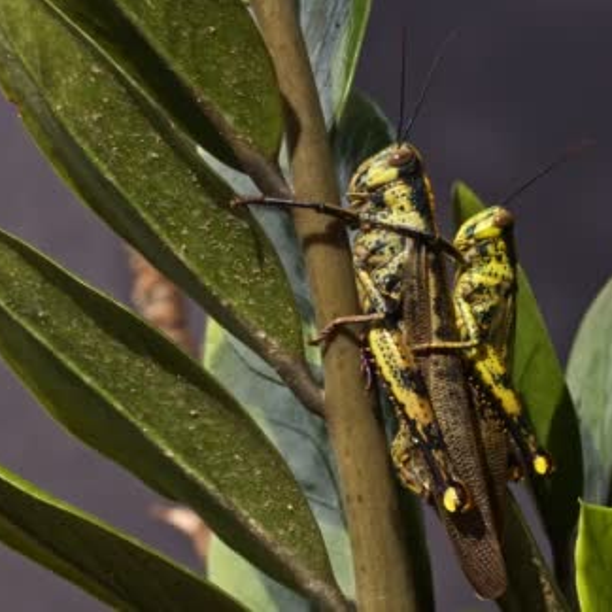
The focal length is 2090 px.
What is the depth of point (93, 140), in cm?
26.3
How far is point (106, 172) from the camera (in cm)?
26.5
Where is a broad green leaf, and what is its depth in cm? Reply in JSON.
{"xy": [129, 395], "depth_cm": 26.5}
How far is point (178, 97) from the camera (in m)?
0.28
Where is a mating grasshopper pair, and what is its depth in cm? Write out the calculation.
Position in the image: (441, 348)
Opposite edges: (388, 148), (501, 590)
Span in the image = sqrt((501 - 388)^2 + (590 - 148)^2) = 456 px
Physical span ≈ 6.9 cm
Depth = focal length * physical span / span in the image = 2090 * 6.9 / 456 = 31.6 cm
